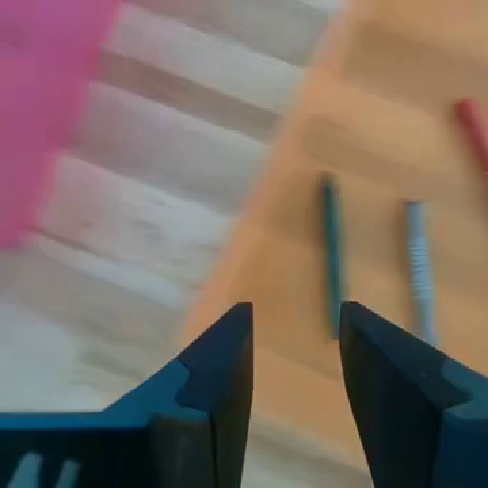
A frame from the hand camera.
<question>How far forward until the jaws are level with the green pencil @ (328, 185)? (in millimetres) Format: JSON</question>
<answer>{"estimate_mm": 135}</answer>
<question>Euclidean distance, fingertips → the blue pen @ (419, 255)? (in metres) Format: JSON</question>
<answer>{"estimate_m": 0.146}</answer>
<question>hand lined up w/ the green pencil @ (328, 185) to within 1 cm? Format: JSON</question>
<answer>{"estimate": false}</answer>
